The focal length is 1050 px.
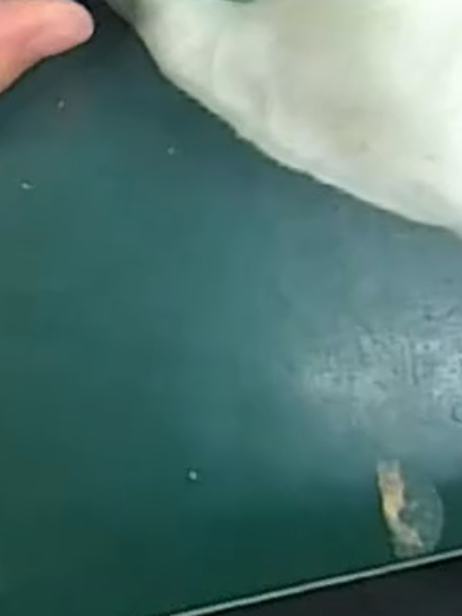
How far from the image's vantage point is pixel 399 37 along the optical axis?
196 mm

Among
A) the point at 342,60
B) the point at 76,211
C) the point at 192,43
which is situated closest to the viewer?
the point at 342,60

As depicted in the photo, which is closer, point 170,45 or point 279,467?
point 170,45

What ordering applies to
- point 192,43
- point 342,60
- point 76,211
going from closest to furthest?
point 342,60 → point 192,43 → point 76,211

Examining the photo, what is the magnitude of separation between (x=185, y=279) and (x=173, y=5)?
87 millimetres

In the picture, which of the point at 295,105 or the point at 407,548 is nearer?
the point at 295,105

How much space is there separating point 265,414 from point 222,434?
0.014 metres

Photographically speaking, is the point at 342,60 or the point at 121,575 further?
the point at 121,575

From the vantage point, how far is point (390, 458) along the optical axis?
316 mm

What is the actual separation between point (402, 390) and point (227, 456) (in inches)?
2.09

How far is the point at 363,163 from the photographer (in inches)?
8.81

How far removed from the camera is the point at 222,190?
28.5cm

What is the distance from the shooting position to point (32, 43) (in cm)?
21.5

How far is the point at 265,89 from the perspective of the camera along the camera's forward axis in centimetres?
22.4

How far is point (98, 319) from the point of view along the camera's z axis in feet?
0.964

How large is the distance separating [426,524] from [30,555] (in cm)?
11.5

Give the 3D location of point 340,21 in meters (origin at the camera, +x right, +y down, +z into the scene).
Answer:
(0.021, -0.055, 0.199)

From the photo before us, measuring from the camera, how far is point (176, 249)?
11.40 inches

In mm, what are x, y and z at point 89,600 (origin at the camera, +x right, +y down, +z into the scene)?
(-43, 86, 326)

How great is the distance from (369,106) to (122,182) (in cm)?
9.2

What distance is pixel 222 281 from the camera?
293 mm

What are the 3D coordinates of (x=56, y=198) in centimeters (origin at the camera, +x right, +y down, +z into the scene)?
(-4.8, -3.0, 28.2)
